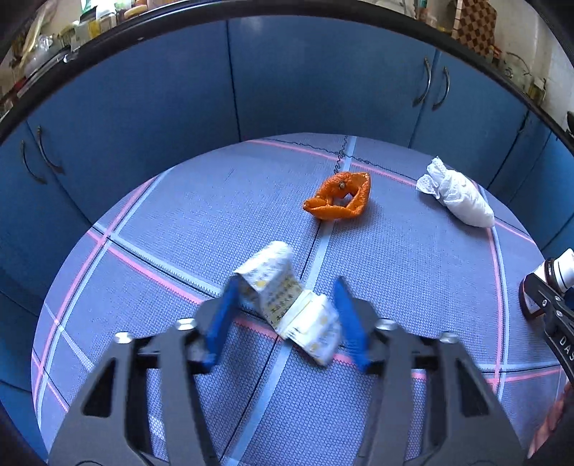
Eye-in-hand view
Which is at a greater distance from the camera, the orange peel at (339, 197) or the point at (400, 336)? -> orange peel at (339, 197)
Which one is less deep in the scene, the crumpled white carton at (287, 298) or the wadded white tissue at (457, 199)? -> crumpled white carton
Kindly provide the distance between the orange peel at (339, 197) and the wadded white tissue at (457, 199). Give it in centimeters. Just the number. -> 10.7
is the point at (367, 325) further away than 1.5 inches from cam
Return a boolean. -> True
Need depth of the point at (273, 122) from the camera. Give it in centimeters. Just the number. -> 32.2
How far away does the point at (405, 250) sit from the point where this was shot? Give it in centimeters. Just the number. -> 14.2
